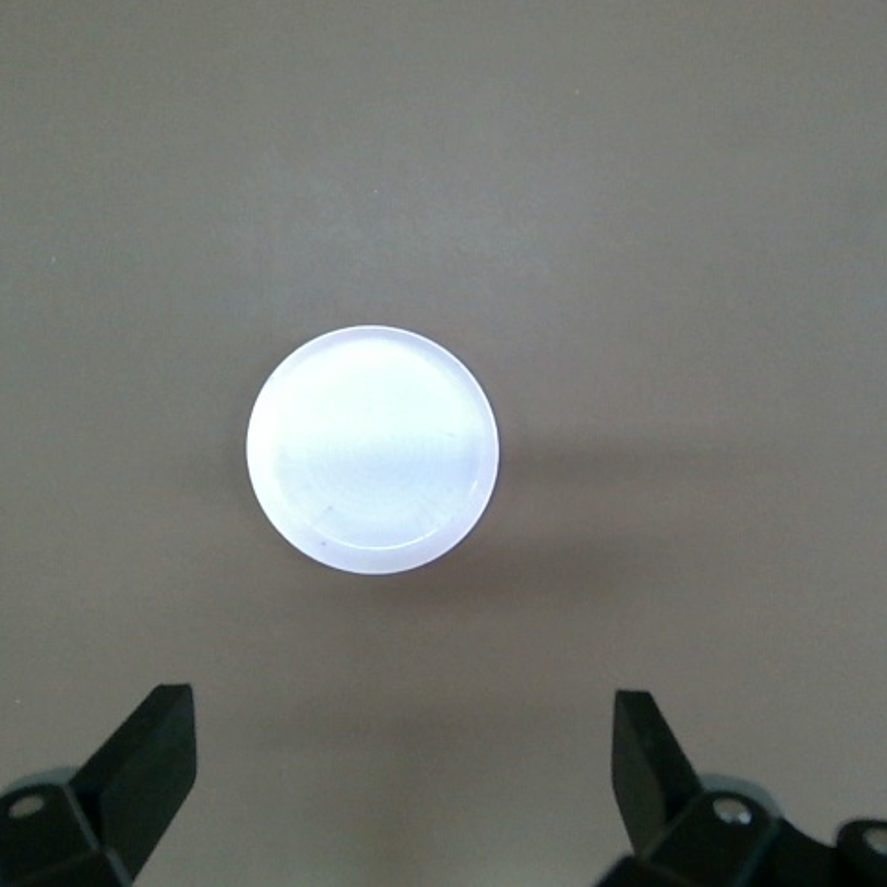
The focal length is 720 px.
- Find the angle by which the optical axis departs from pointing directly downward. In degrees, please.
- ~9°
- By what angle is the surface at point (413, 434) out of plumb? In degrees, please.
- ~88°
